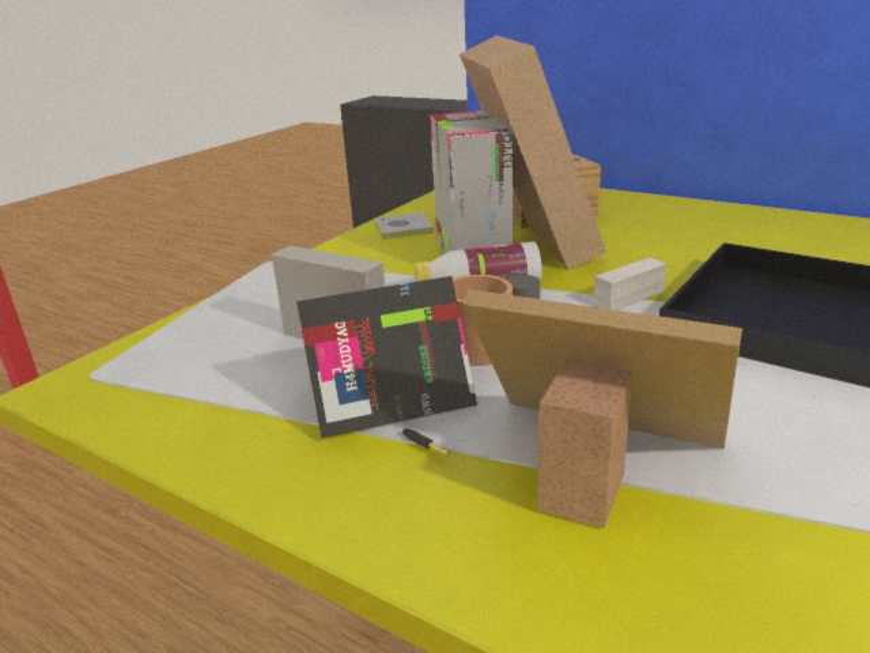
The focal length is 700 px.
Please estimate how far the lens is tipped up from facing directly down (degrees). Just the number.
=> 63
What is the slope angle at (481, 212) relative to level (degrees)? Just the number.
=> 90
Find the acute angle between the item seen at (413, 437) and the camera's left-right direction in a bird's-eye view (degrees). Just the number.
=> 43
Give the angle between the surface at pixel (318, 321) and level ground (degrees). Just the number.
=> 59
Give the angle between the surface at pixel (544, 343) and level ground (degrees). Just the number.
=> 56
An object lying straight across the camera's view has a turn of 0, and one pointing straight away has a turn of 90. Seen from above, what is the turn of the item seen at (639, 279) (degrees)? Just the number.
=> 33
